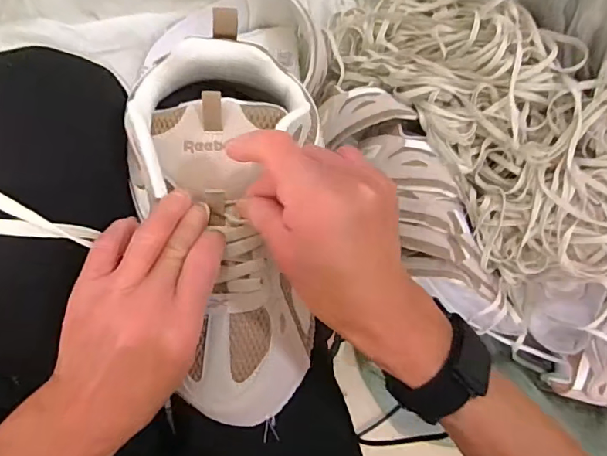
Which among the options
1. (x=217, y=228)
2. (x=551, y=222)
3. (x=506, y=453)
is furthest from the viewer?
(x=551, y=222)

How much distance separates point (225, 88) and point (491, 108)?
0.363 m

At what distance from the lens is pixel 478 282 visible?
60.8 centimetres

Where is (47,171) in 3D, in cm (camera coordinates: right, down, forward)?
(-17.7, -3.9, 33.7)

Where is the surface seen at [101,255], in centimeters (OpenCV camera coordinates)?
(-10.6, 1.4, 25.5)

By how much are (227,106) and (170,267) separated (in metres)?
0.105

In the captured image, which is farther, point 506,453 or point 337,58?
point 337,58

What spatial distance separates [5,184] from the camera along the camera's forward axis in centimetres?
31.4

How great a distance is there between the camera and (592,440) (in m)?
0.711

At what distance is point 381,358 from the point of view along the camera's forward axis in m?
0.244

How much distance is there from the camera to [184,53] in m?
0.305

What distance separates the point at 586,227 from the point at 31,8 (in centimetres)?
75.7

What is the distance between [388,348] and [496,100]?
0.439 m

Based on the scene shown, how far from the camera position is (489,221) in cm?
62.7

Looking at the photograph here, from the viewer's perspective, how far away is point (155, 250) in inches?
10.07

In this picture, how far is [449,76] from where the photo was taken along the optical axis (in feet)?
1.908

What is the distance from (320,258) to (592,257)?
0.522m

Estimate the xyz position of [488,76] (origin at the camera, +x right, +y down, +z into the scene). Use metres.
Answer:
(0.215, -0.177, 0.565)

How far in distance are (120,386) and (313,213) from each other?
126mm

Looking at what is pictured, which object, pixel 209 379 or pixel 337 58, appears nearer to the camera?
pixel 209 379

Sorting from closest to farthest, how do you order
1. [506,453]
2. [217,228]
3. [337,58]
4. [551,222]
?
[506,453], [217,228], [551,222], [337,58]

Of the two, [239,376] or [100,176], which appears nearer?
[239,376]

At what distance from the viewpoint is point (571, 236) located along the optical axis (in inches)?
23.35
